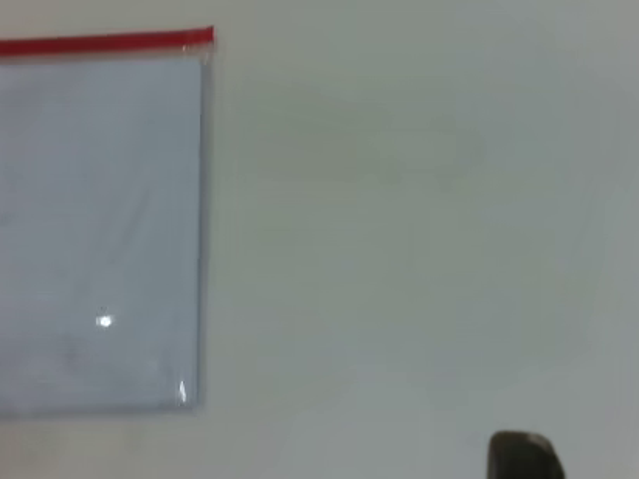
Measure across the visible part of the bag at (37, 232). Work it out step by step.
True span ≈ 23.9 cm
Edges: (37, 39), (37, 416)
Apparent span = 416 − 39 = 377 px
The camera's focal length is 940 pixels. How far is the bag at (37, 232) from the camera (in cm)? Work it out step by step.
Depth = focal length × true span ÷ apparent span = 940 × 23.9 ÷ 377 = 59.6 cm
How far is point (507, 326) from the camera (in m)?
0.53
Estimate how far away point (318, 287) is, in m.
0.54
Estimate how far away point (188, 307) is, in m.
0.54
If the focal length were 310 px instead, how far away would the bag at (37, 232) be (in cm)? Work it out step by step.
Depth = focal length × true span ÷ apparent span = 310 × 23.9 ÷ 377 = 19.7 cm
